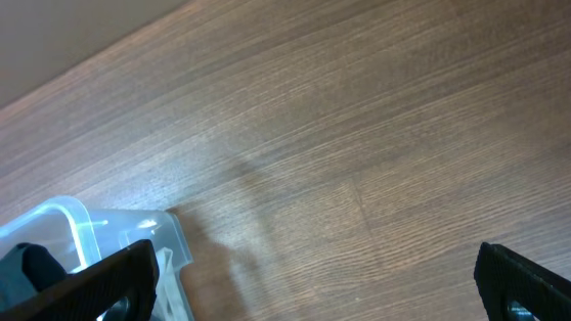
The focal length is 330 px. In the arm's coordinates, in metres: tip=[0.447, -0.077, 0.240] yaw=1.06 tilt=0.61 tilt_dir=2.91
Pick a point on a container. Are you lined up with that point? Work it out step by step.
Container: pixel (80, 233)
Where the gripper would land if it went straight down: (371, 206)
Error right in the image: about -0.214 m
Error up in the image: about -0.017 m
Image right, in the arm's axes = (cos(yaw), sin(yaw)) = (cos(1.06), sin(1.06)) = (0.489, 0.872)
Image up, in the arm's axes = (-sin(yaw), cos(yaw)) = (-0.872, 0.489)
Move = error right * image right + error up * image up = -0.214 * (0.489, 0.872) + (-0.017) * (-0.872, 0.489) = (-0.090, -0.195) m
New position = tip + move = (0.447, -0.077) + (-0.090, -0.195) = (0.357, -0.272) m
Distance to move = sqrt((-0.090)^2 + (-0.195)^2) = 0.215 m
Lined up (within 0.02 m)? 0.215 >= 0.02, so no
